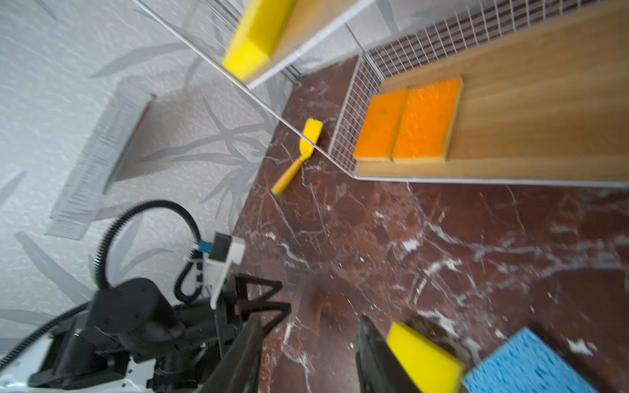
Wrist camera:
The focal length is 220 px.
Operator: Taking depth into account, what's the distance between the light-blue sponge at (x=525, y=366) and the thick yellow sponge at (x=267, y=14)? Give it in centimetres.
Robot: Roughly 36.4 cm.
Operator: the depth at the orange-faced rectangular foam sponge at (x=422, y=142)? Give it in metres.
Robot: 0.311 m or so.
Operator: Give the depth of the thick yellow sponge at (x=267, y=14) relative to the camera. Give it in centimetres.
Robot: I'd say 19.7 cm.
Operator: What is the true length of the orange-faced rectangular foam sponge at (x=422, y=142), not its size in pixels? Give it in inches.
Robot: 4.7 in or so.
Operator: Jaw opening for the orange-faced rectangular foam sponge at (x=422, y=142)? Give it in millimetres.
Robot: My estimate is 73 mm.
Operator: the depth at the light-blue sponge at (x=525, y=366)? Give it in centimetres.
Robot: It's about 18.9 cm away.
